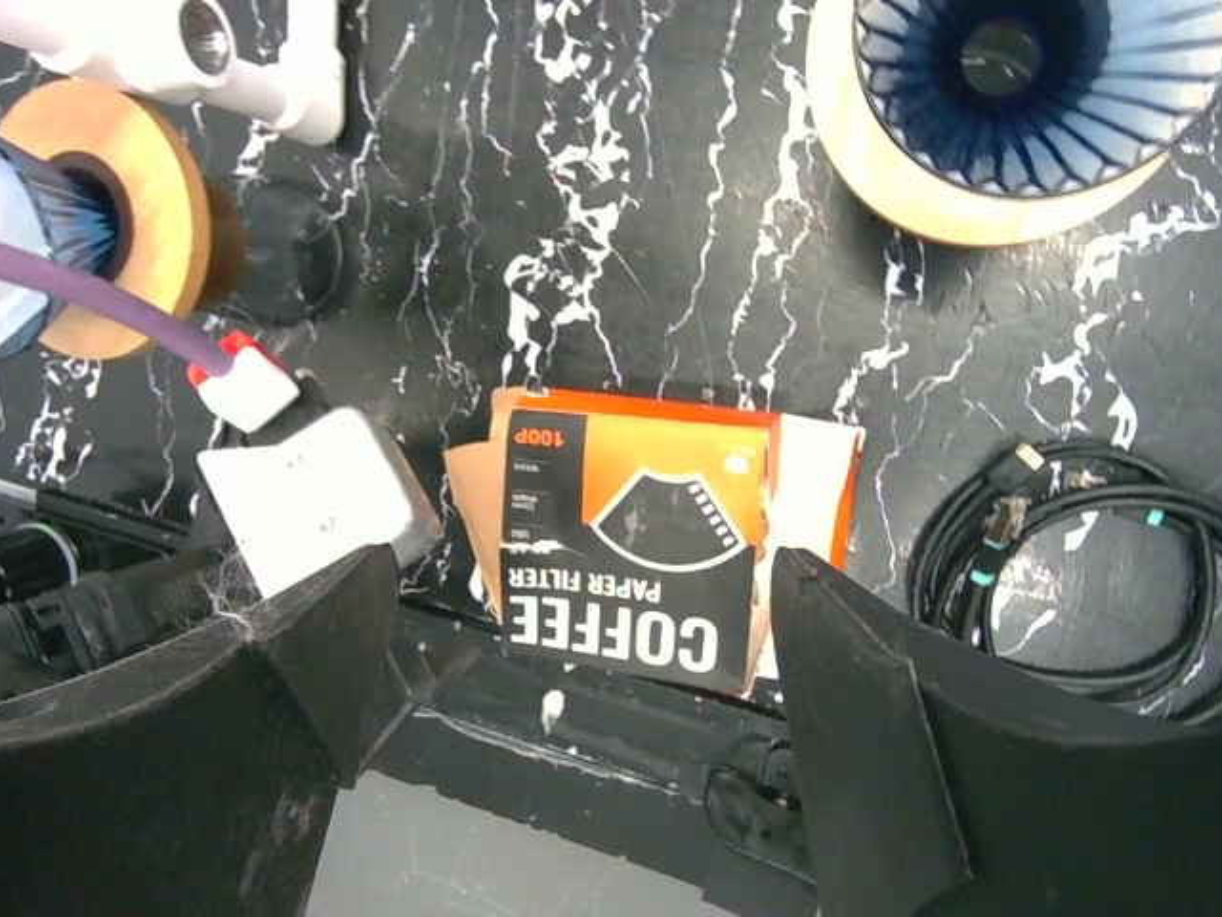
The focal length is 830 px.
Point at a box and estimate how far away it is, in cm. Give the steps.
Pixel: (632, 505)
Endpoints: (622, 672), (661, 401)
Span in the image = sqrt((661 - 622)**2 + (672 - 401)**2) = 274 px
Physical span ~ 13.9 cm
Distance from the camera = focal length * physical span / span in the image = 830 * 13.9 / 274 = 42.1 cm
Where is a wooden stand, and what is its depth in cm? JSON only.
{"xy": [75, 123], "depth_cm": 35.5}
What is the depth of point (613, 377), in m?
0.46
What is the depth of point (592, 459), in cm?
40.9
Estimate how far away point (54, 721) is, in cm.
7.1
